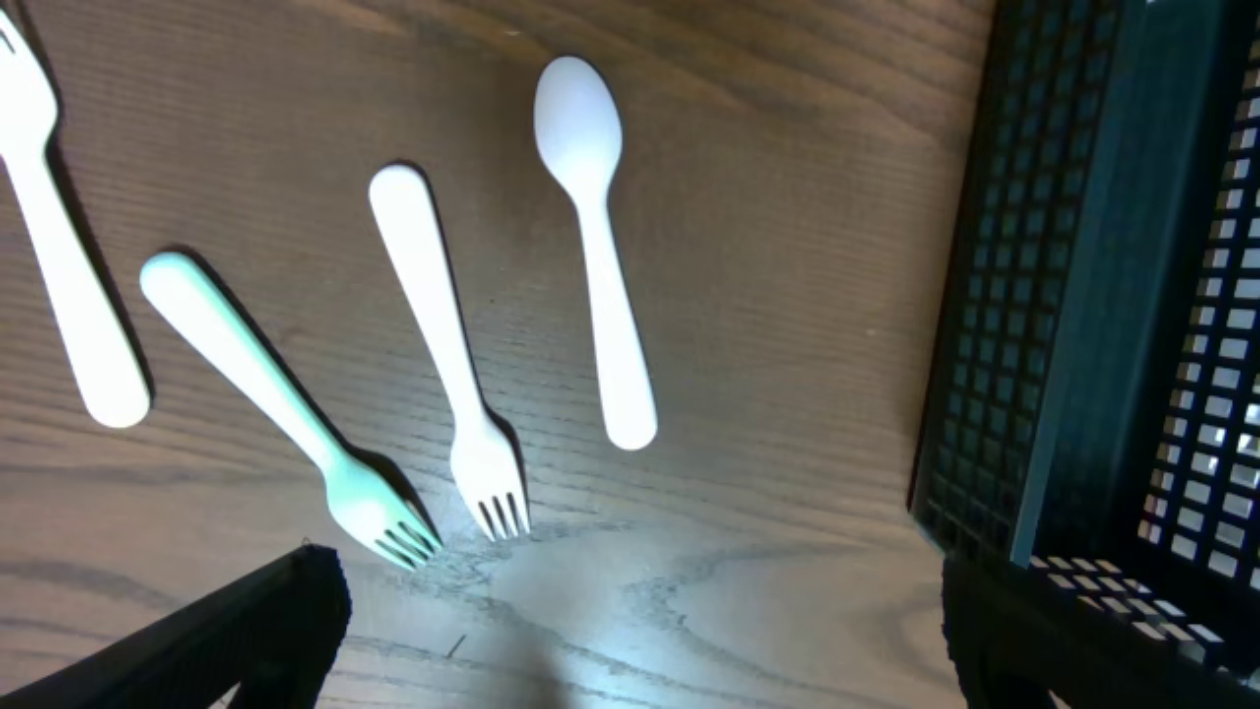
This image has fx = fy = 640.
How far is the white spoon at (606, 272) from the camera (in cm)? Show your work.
Physical size ~ 16.2 cm
Opposite edges: (563, 57), (641, 447)
Size in the image = sqrt((641 - 563)**2 + (447 - 57)**2) = 398 px
Depth = focal length * physical size / size in the image = 640 * 16.2 / 398 = 26.1 cm
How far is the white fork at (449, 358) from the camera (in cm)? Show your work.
Physical size ~ 15.9 cm
Opposite edges: (388, 168), (507, 535)
Size in the image = sqrt((507 - 388)**2 + (535 - 168)**2) = 386 px
Depth = focal length * physical size / size in the image = 640 * 15.9 / 386 = 26.4 cm
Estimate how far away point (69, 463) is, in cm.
25.4
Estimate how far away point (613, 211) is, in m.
0.263
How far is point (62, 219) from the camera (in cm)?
23.7
